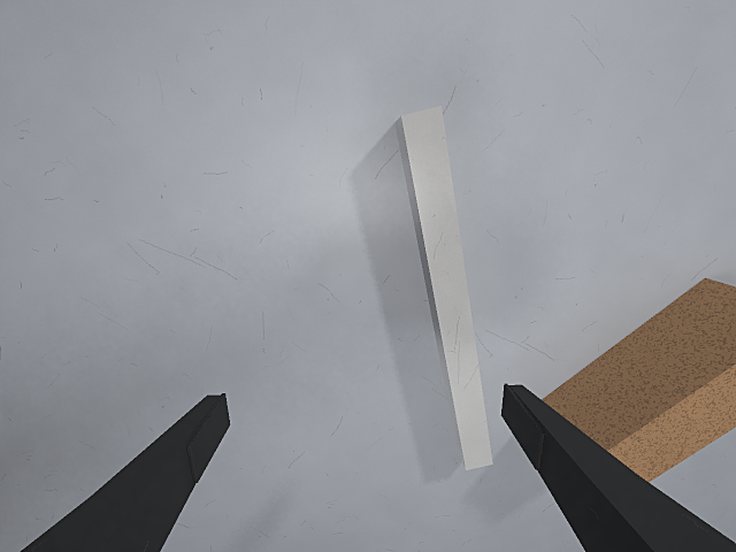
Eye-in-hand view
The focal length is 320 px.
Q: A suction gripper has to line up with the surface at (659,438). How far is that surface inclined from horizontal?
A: 0°
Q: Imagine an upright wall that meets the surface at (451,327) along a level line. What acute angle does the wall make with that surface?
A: 90°
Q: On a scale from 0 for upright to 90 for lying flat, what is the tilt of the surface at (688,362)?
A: 0°
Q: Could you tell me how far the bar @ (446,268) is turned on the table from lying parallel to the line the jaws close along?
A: 78°
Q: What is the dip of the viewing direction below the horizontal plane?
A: 71°
